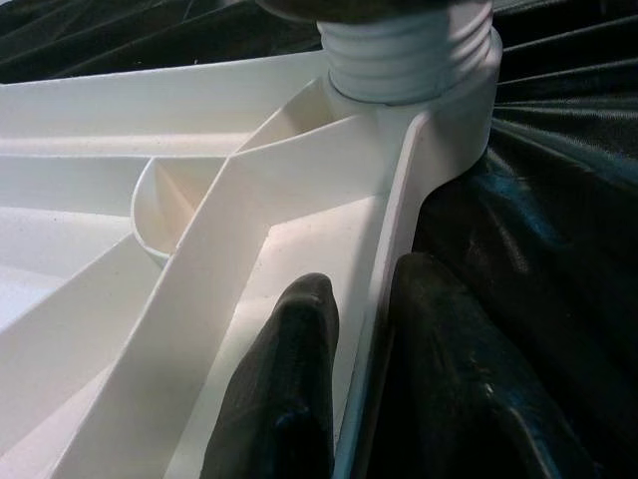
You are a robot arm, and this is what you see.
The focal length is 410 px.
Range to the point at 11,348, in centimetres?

~12.6cm.

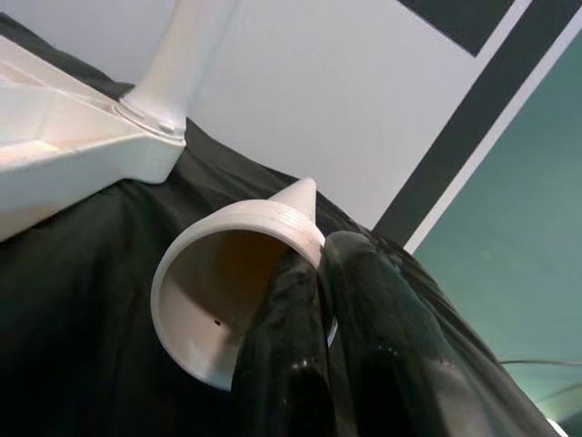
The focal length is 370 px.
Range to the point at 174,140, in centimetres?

~31.8cm.

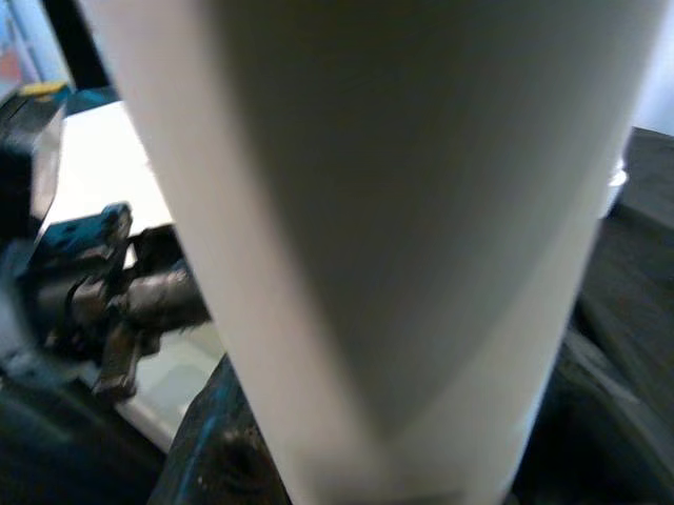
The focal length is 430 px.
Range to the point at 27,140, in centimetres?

~11.1cm.

